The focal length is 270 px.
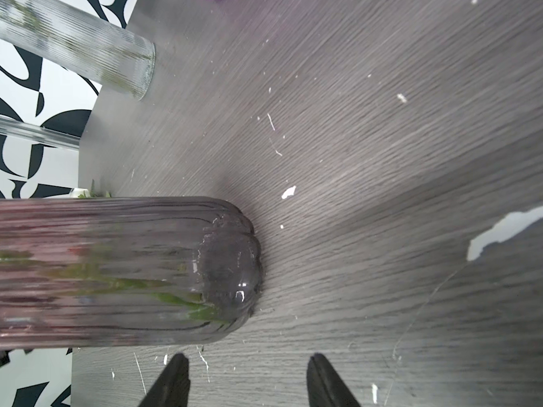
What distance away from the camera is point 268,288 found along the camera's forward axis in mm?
188

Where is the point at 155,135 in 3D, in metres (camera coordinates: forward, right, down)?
(0.359, -0.159, -0.086)

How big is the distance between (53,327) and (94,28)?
0.39 m

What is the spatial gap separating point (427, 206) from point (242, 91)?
0.545 feet

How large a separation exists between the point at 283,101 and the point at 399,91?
0.262 ft

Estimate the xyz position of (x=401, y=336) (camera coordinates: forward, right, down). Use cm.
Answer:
(12.6, 5.9, 5.7)

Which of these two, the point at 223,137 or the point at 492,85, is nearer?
the point at 492,85

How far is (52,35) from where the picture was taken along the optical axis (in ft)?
1.11

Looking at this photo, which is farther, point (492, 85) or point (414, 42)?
point (414, 42)

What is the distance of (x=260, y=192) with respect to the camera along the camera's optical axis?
0.666 feet

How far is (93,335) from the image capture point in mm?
140

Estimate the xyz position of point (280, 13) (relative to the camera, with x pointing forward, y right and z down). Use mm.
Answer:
(204, 6, -132)

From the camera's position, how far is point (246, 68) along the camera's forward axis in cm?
22.8

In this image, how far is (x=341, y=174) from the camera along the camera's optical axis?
156 mm

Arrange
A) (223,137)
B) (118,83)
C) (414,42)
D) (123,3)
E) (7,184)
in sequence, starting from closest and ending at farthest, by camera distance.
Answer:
(414,42) < (223,137) < (118,83) < (123,3) < (7,184)

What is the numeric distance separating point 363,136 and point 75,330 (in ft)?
0.60

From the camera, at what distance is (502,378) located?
0.335 ft

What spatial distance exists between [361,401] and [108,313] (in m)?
0.14

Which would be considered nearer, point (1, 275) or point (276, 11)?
point (1, 275)

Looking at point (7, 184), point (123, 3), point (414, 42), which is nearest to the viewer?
point (414, 42)

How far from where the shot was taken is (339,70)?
0.16m

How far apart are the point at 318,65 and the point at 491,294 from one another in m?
0.14

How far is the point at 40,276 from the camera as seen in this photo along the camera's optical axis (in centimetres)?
13.4
